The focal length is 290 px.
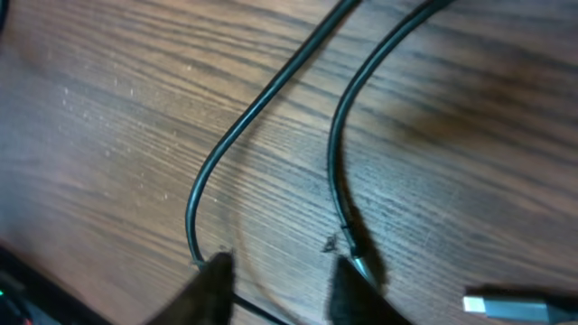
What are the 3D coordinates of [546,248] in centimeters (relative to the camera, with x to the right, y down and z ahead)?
(9.6, 3.2, 10.7)

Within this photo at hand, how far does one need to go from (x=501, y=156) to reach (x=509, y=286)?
0.191 feet

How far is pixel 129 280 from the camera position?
27.2cm

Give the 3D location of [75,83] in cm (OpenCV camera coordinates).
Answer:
(-13.8, -5.1, 18.9)

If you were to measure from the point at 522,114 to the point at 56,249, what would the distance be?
16.45 inches

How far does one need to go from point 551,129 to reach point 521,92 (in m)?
0.015

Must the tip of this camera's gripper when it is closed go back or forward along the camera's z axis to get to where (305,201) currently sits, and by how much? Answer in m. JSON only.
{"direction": "forward", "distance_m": 0.052}

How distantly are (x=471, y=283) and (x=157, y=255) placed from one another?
0.212 m

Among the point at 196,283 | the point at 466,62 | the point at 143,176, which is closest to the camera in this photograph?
the point at 196,283

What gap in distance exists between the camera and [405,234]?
13.0 cm

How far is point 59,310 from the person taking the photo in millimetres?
347

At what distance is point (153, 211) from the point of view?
209 mm

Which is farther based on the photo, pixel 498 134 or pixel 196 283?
pixel 498 134

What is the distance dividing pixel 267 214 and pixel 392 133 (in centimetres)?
8.0

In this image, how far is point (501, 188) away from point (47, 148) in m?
0.307

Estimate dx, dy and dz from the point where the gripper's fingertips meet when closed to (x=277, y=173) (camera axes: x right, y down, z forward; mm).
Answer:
(-4, -28, 53)

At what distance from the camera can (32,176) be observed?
0.894 ft

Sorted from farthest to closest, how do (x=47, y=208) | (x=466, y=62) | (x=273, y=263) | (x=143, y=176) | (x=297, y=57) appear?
(x=47, y=208), (x=143, y=176), (x=273, y=263), (x=297, y=57), (x=466, y=62)

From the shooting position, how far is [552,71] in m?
0.087

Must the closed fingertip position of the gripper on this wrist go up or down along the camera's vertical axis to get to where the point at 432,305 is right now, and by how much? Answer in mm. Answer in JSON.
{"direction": "down", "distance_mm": 34}

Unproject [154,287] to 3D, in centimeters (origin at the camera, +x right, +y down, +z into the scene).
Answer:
(-11.6, 11.1, 25.6)

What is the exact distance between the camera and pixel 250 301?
0.665 ft

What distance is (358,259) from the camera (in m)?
0.143

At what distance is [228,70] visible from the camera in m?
0.135

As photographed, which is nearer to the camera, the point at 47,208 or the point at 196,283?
the point at 196,283

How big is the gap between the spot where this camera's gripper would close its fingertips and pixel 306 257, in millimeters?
71

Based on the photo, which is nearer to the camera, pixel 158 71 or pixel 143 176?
pixel 158 71
